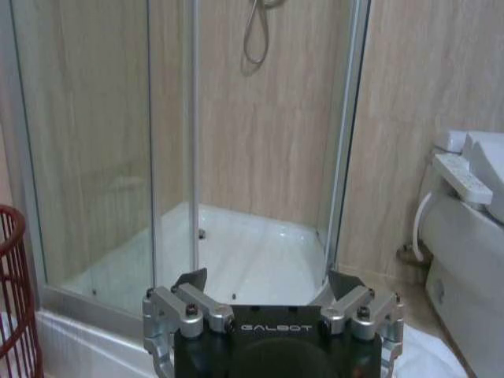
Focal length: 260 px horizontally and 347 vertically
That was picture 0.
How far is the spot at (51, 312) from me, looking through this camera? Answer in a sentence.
From where the picture was taken, the spot at (51, 312) is about 77.5 cm away.

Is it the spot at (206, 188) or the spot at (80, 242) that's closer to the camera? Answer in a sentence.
For the spot at (206, 188) versus the spot at (80, 242), closer to the camera is the spot at (80, 242).

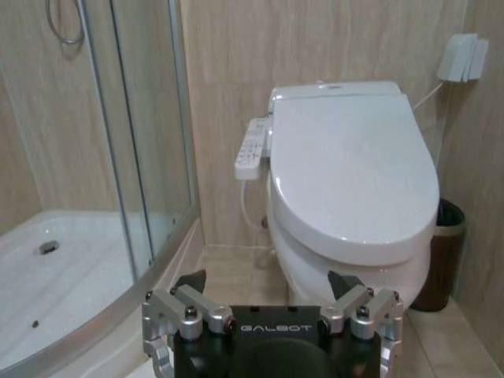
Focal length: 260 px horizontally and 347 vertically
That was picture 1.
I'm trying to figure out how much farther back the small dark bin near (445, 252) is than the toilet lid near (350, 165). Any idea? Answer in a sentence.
With the toilet lid near (350, 165) set to zero depth, the small dark bin near (445, 252) sits at 31.0 cm.

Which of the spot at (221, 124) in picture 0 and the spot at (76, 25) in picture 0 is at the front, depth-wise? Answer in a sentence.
Between the spot at (221, 124) in picture 0 and the spot at (76, 25) in picture 0, the one closer to the camera is the spot at (76, 25) in picture 0.

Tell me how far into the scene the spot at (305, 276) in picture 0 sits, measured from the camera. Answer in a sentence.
The z-distance from the camera to the spot at (305, 276) in picture 0 is 111.1 cm.

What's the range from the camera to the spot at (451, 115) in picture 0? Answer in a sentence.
The spot at (451, 115) in picture 0 is at a depth of 118.1 cm.

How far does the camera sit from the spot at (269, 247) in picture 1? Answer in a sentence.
The z-distance from the camera to the spot at (269, 247) in picture 1 is 130.0 cm.

